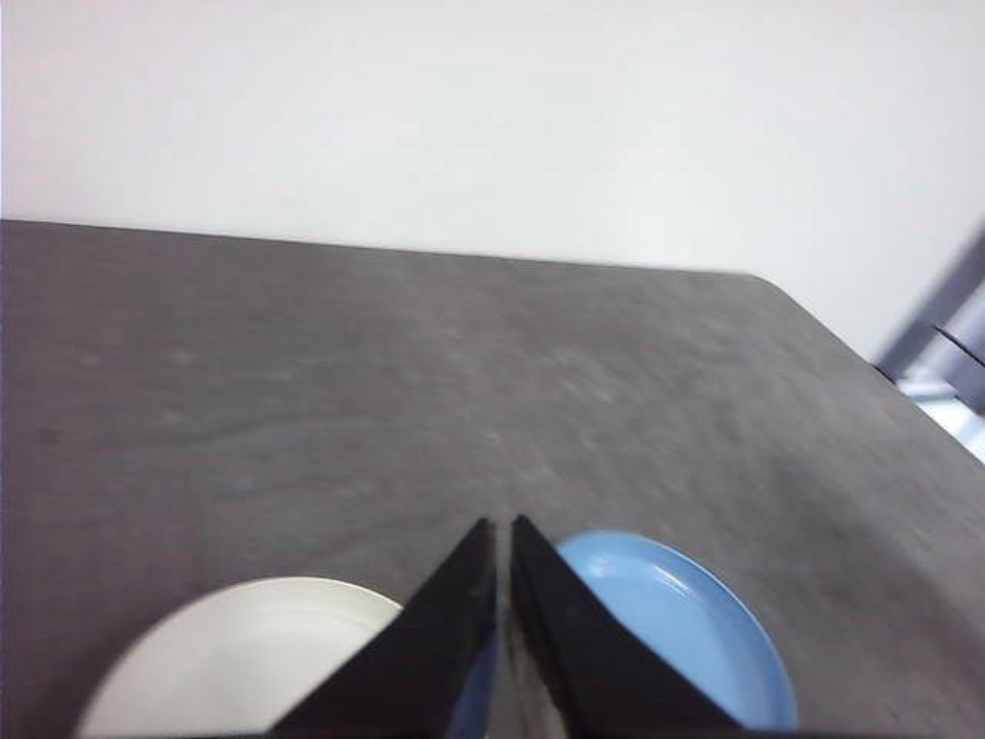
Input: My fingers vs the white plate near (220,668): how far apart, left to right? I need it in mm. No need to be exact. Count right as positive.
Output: -161
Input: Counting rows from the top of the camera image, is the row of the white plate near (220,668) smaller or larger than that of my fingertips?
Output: larger
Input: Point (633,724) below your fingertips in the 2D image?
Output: yes
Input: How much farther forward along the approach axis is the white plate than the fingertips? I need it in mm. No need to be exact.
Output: 207
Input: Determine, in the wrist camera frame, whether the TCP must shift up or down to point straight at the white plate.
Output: down
